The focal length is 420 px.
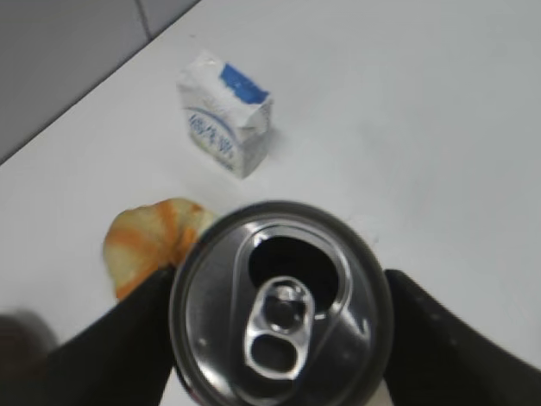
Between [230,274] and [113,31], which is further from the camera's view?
[113,31]

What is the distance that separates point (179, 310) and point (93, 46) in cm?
35.4

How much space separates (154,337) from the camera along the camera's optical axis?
3.90 inches

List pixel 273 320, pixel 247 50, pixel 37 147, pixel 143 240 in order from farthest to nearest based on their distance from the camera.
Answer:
pixel 247 50 > pixel 37 147 > pixel 143 240 > pixel 273 320

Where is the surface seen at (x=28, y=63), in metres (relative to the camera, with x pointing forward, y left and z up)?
(0.341, 0.194, 0.112)

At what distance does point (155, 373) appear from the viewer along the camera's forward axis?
101 mm

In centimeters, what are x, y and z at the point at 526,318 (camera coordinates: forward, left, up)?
(36.6, -21.8, -9.8)

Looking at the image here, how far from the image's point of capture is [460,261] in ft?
1.243

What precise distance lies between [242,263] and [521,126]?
0.421 metres

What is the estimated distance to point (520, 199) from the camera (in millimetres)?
402

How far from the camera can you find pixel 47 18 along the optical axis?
327mm

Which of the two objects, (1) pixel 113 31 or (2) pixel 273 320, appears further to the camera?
(1) pixel 113 31

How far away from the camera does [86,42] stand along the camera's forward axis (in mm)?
376

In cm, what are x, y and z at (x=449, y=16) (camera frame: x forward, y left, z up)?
(46.9, -20.0, 20.7)

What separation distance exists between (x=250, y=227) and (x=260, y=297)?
0.020 metres

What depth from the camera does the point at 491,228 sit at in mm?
391

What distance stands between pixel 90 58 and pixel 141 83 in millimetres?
50

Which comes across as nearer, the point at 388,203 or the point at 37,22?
the point at 37,22

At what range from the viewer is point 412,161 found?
40.7 cm

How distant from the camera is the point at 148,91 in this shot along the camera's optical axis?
41.1 cm

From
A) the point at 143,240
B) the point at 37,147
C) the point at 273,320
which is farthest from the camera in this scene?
the point at 37,147

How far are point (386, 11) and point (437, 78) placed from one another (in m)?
0.097
